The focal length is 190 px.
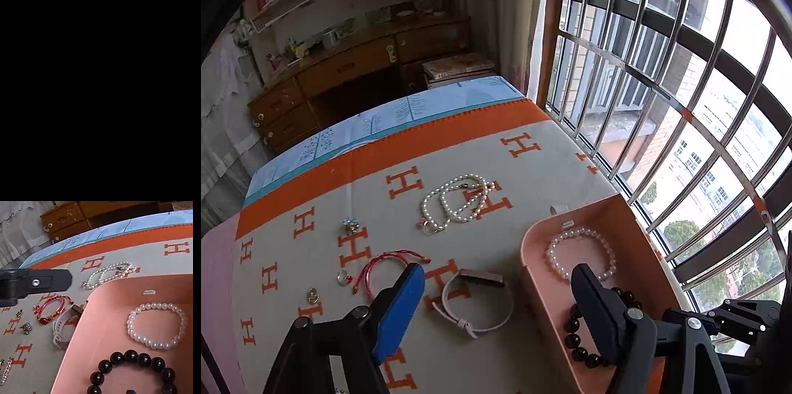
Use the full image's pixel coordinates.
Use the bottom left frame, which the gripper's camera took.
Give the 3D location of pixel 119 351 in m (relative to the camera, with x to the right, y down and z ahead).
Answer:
(0.024, 0.058, 0.197)

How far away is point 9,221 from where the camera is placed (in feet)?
4.732

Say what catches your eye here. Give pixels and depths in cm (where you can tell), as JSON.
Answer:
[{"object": "black bead bracelet", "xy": [132, 381]}, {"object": "pink tray", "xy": [98, 306], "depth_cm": 23.8}, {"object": "white pearl bracelet", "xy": [156, 325]}]

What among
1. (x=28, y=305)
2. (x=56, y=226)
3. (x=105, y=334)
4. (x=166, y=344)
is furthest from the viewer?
(x=56, y=226)

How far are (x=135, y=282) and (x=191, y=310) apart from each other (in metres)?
0.073

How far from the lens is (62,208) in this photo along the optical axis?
4.156 feet

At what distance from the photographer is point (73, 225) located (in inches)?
53.05

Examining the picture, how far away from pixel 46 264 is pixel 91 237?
0.153 metres

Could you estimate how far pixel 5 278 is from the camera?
0.109 meters

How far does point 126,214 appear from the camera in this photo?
124.9 centimetres

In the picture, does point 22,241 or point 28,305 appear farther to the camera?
point 22,241

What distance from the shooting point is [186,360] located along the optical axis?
16.1 cm

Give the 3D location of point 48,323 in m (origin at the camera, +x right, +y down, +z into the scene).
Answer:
(-0.085, 0.041, 0.327)

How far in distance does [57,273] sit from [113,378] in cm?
11.8

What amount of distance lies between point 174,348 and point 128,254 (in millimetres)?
241

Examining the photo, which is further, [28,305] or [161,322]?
[28,305]

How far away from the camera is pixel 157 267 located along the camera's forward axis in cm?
30.3

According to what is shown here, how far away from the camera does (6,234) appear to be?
4.850 ft
